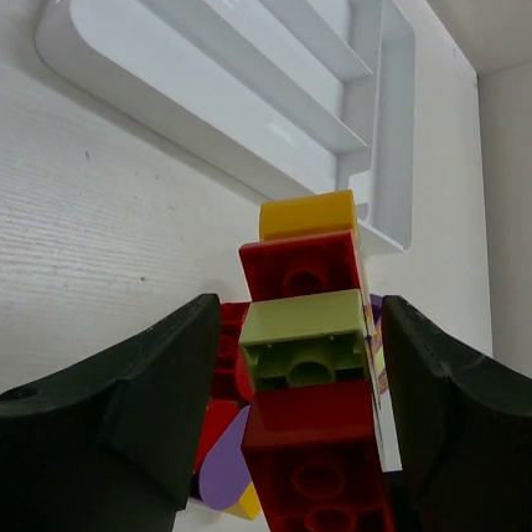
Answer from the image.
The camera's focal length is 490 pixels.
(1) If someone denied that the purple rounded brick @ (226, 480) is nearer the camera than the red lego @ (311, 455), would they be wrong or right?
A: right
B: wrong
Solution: A: right
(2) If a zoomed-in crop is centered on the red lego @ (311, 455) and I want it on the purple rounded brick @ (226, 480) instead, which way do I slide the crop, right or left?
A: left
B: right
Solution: A: left
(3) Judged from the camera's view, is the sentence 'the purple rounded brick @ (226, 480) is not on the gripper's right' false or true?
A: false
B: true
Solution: B: true
